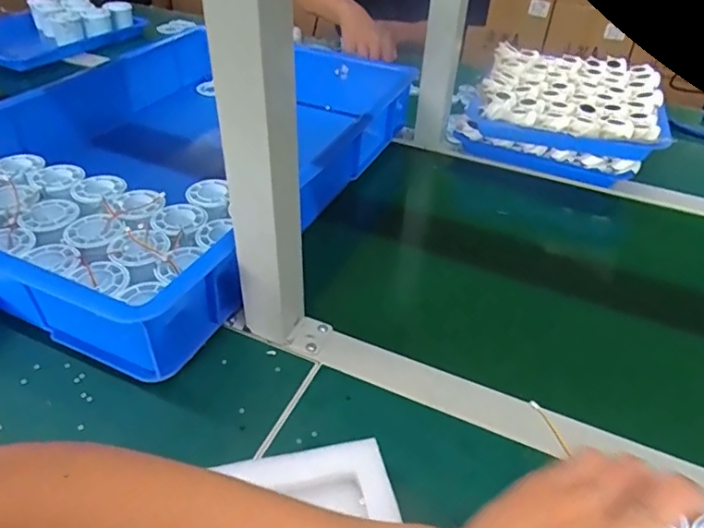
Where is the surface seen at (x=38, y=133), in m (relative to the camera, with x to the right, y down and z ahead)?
(-0.402, -0.168, 0.679)

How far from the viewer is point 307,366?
471 millimetres

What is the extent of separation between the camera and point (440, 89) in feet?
2.352

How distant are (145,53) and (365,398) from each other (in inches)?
24.20

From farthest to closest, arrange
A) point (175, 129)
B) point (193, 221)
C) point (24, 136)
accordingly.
point (175, 129) → point (24, 136) → point (193, 221)

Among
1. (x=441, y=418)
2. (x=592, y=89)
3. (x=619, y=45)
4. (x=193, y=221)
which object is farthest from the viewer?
(x=619, y=45)

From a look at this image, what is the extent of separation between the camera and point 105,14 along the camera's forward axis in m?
1.007

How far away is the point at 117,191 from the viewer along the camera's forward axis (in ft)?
1.860

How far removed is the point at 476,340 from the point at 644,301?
23.1 cm

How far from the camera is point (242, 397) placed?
443 mm

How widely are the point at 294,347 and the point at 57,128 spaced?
18.22 inches

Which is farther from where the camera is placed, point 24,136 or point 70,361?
point 24,136

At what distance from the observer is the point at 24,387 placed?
0.448m

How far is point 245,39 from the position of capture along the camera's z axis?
1.001 ft

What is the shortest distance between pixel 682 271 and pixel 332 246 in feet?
1.489

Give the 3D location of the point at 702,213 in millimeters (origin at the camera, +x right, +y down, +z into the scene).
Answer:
(449, -64, 678)

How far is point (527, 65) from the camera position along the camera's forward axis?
0.823 meters

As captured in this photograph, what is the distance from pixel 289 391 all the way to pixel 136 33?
3.095 ft

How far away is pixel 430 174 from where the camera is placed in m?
0.802

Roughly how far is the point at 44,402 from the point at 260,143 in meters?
0.288

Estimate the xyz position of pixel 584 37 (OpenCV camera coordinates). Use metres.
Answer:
(0.857, -0.836, 1.954)

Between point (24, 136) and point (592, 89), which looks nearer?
point (24, 136)

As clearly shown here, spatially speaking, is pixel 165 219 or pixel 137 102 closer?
pixel 165 219
